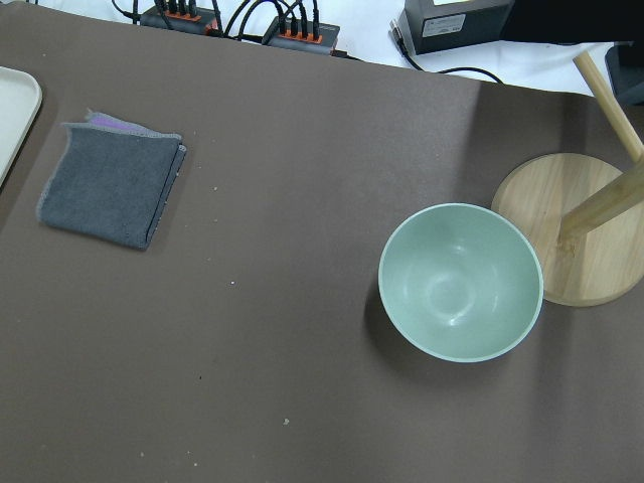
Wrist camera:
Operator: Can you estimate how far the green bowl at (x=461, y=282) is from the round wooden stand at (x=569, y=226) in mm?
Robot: 109 millimetres
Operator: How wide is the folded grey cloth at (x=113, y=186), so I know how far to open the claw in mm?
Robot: 126 millimetres
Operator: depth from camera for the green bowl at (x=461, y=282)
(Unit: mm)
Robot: 433 millimetres
